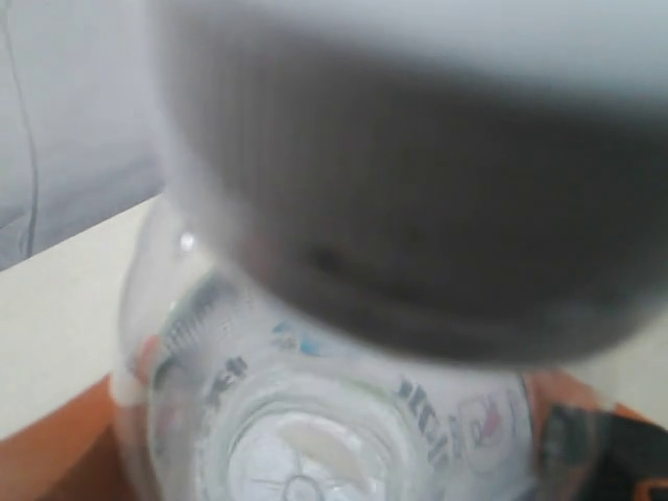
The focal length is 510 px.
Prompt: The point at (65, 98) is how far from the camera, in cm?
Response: It's about 48.5 centimetres away.

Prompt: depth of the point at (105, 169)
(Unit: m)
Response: The point at (105, 169) sits about 0.556 metres away.

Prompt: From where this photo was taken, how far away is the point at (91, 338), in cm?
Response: Somewhere near 42.3 centimetres.

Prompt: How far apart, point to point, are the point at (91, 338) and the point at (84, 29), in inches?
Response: It comes to 10.6 inches.

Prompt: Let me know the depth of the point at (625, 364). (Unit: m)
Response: It's 0.387 metres away.

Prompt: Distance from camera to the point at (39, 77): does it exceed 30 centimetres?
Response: Yes.

